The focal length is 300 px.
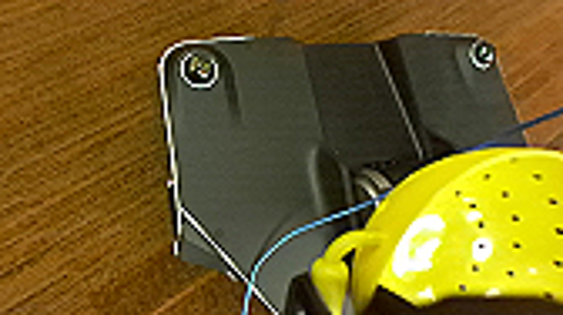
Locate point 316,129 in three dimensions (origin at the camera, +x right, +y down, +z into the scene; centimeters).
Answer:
(5.4, -4.4, 46.4)

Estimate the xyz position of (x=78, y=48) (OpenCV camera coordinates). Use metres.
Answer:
(-0.454, -0.245, 0.681)

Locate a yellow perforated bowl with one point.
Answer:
(477, 226)

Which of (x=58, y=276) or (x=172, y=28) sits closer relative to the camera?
(x=58, y=276)

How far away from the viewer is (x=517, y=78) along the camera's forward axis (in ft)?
3.36

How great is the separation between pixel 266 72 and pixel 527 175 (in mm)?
386

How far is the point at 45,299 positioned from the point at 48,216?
16.8cm

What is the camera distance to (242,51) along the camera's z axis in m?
0.46

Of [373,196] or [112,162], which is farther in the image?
[112,162]

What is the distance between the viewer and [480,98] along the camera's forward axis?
587mm

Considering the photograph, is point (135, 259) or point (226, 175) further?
point (135, 259)

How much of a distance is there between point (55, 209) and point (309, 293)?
0.71 m

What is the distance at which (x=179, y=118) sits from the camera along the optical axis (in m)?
0.41

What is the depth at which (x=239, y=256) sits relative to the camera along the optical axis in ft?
1.27

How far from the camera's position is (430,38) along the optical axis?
58.1cm

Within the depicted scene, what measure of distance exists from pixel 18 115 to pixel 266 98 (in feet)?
1.85

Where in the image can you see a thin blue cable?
(320,222)

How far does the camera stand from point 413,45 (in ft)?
1.87

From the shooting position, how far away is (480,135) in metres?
0.57
